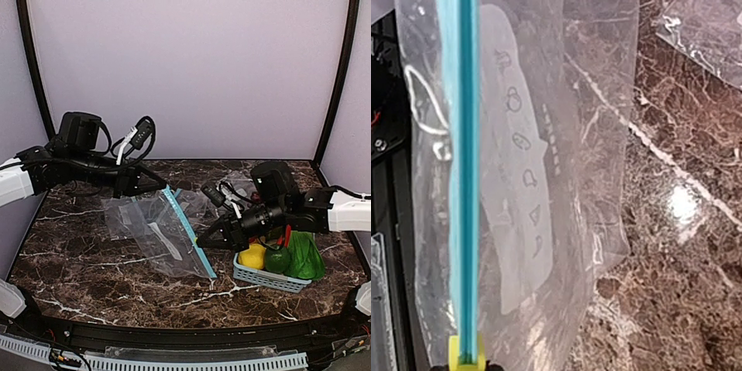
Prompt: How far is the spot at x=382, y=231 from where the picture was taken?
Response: Roughly 403 mm.

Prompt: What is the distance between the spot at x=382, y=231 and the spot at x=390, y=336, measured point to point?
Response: Estimated: 111 mm.

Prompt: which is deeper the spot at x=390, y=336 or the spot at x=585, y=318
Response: The spot at x=390, y=336 is further away.

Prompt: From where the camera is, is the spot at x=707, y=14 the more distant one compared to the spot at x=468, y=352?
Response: Yes.

